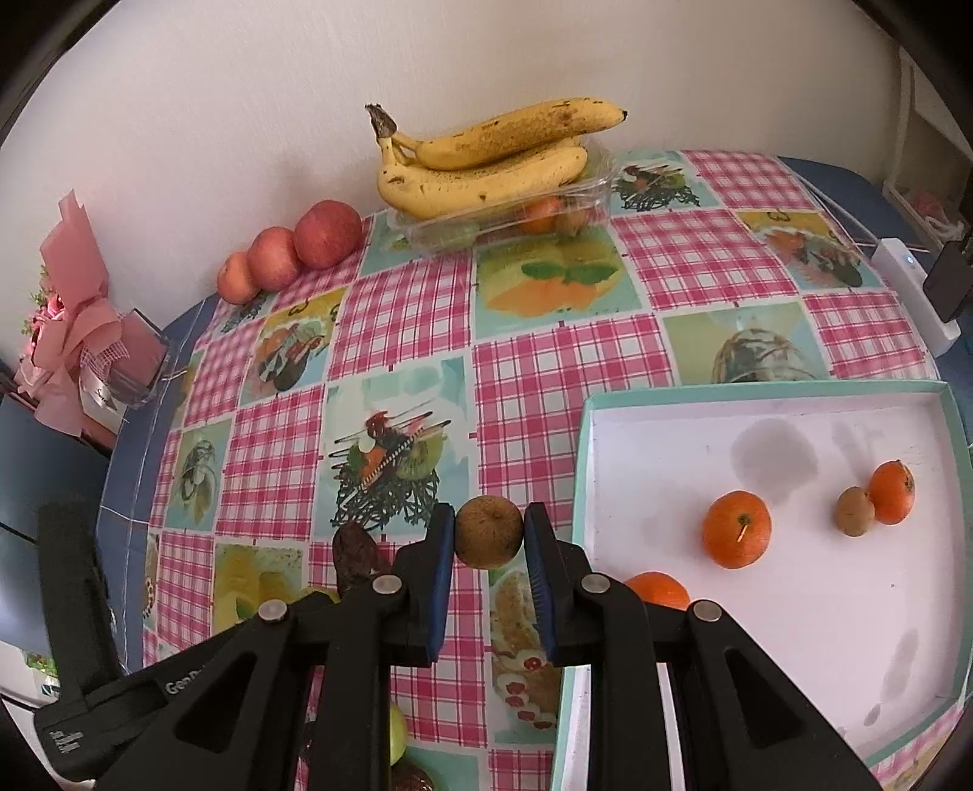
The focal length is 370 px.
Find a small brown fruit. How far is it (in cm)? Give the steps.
Pixel: (488, 522)
Endpoints: (488, 495), (488, 569)
Size in the image = 569 - 495 = 74 px
Real size ≈ 2.6 cm
Distance from the camera = focal length · real size / size in the image = 370 · 2.6 / 74 = 13.0 cm
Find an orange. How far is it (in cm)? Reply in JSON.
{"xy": [737, 520], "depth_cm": 13.5}
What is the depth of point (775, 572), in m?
0.138
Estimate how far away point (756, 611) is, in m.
0.133
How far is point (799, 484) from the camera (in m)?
0.151
